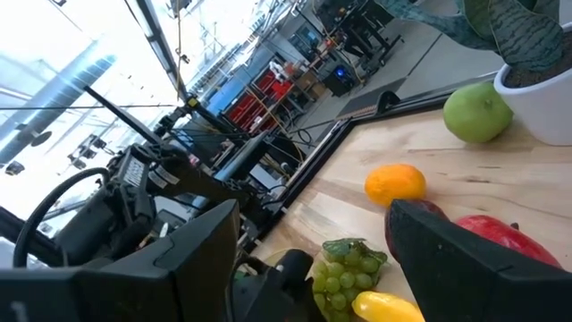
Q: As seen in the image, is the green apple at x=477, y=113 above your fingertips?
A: Yes
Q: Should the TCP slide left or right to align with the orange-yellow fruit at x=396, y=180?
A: Right
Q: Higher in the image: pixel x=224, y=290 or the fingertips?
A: The fingertips
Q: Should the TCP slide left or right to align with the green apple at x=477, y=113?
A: Right
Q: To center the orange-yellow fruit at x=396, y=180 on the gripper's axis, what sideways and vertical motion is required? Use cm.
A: 12.7 cm right and 9.6 cm down
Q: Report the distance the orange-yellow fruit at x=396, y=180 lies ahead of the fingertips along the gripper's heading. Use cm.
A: 24.7 cm
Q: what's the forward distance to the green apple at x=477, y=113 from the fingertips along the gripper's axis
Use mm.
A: 240 mm
